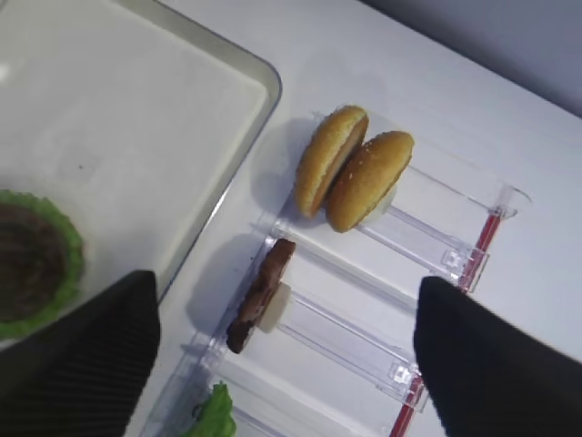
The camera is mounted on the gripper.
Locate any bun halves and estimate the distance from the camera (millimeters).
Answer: 352,177, 320 mm
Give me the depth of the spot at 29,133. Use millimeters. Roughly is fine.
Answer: 396 mm
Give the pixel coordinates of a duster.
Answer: I can't answer that: there isn't a duster in the photo.
